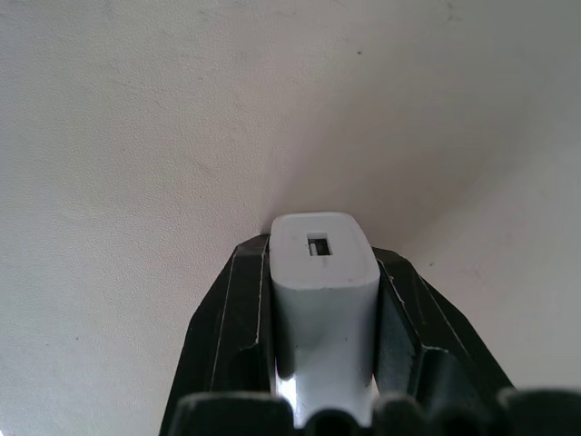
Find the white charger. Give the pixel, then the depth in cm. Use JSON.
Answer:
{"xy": [324, 301], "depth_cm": 7.0}

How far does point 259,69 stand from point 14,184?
7.0 centimetres

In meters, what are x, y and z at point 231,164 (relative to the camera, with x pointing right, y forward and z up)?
(-0.013, 0.090, 0.013)

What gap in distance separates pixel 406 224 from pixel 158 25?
7.7cm

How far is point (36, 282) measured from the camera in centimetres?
10.5

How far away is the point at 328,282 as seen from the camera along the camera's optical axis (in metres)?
0.071

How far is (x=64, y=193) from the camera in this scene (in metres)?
0.093

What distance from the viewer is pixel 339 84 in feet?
0.269

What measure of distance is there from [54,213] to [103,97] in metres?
0.035

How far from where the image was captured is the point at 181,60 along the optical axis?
0.080 metres

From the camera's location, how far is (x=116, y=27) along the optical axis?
78 mm

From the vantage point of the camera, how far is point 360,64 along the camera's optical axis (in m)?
0.080

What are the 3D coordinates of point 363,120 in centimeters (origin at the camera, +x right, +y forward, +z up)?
(1.9, 8.6, 2.3)

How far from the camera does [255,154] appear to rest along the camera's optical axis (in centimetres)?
8.9

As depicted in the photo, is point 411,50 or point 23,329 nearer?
point 411,50

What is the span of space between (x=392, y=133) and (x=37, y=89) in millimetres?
85

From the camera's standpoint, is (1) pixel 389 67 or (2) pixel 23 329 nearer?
(1) pixel 389 67
